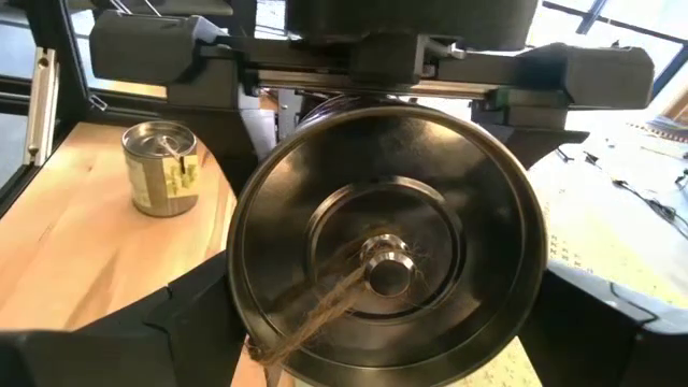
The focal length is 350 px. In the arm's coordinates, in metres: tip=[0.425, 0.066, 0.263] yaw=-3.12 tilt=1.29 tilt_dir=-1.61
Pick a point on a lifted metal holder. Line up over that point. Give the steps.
Lifted metal holder: at (383, 253)
Going straight down, the gripper lands at: (384, 252)
Offset right in the image ~ -0.007 m
Offset up in the image ~ -0.022 m
Image right, in the arm's axes = (cos(yaw), sin(yaw)) = (cos(-3.12), sin(-3.12)) = (-1.000, -0.022)
Image up, in the arm's axes = (-sin(yaw), cos(yaw)) = (0.022, -1.000)
Move = offset right * image right + offset up * image up = -0.007 * (-1.000, -0.022) + (-0.022) * (0.022, -1.000) = (0.007, 0.022) m
Target = tip + move = (0.425, 0.066) + (0.007, 0.022) = (0.432, 0.088) m
Distance to move = sqrt(0.007**2 + 0.022**2) = 0.023 m
Lined up already (within 0.02 m)? 0.023 >= 0.02, so no
